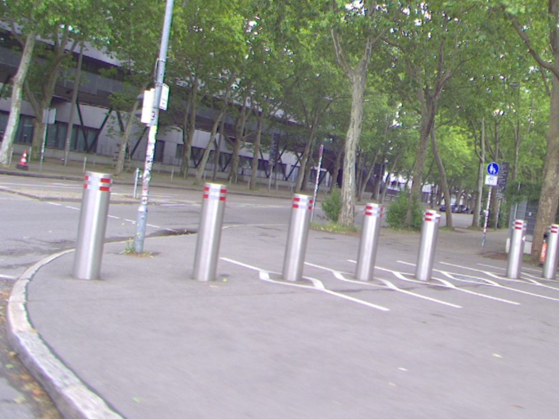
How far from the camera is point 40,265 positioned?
908 centimetres

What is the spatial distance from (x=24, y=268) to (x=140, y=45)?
2369cm

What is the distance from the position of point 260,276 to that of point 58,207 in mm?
9523

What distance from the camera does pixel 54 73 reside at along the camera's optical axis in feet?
137

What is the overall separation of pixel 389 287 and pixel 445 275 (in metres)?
2.91

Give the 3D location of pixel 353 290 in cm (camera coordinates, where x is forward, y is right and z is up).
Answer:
(918, 114, -119)

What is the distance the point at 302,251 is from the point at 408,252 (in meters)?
7.79

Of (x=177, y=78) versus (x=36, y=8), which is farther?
(x=177, y=78)

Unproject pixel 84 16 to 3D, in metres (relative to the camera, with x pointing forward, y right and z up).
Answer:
(29.41, -8.71, 8.50)

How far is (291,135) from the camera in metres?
66.2

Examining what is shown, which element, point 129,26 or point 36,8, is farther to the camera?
point 129,26

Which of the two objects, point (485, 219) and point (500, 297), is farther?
point (485, 219)

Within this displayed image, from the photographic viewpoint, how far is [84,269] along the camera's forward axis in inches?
316

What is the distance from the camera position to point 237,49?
3848cm

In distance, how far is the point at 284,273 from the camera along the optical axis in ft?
33.2

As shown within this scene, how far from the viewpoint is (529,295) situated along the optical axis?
10.8 metres

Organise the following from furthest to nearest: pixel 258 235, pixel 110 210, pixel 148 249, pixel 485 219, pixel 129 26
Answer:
pixel 485 219, pixel 129 26, pixel 258 235, pixel 148 249, pixel 110 210

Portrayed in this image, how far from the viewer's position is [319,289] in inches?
355

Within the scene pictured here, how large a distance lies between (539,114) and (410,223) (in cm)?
3461

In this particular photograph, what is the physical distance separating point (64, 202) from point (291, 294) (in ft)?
40.9

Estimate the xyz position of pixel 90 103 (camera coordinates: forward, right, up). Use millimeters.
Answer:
(61284, -17584, 9720)

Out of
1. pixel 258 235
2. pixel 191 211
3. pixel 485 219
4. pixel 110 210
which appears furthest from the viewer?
pixel 485 219

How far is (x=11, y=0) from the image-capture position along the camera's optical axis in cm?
2695
